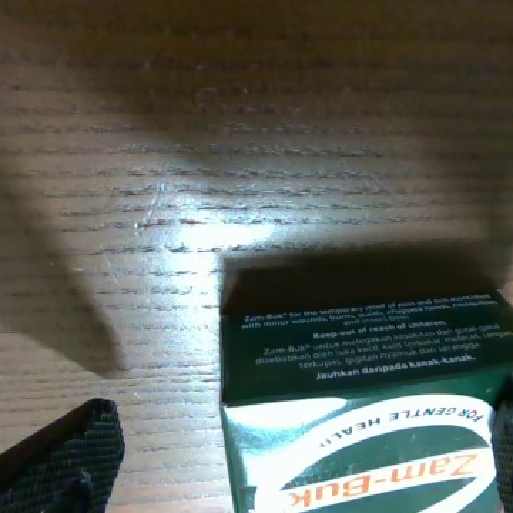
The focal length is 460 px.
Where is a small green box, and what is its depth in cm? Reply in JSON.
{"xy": [364, 384], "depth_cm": 8.1}
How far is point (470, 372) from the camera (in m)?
0.083
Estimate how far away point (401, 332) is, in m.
0.092
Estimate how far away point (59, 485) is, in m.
0.074
